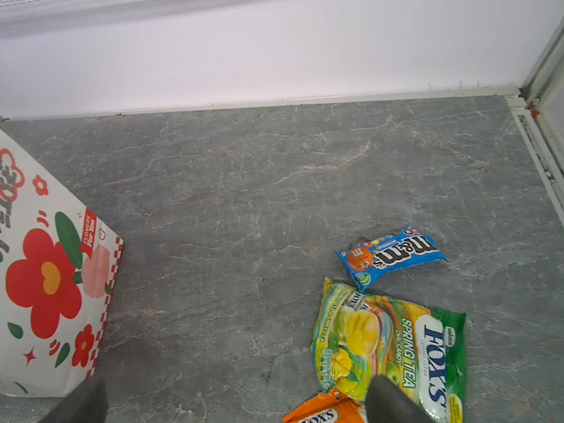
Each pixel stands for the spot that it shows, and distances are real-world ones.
spatial distance point (185, 413) to point (22, 64)	75 cm
point (185, 413) depth value	33 cm
point (493, 274) depth (from camera)	41 cm
point (329, 362) depth value	33 cm
depth margin point (484, 22) over point (431, 404)	23 cm
estimated depth of point (22, 64)	60 cm
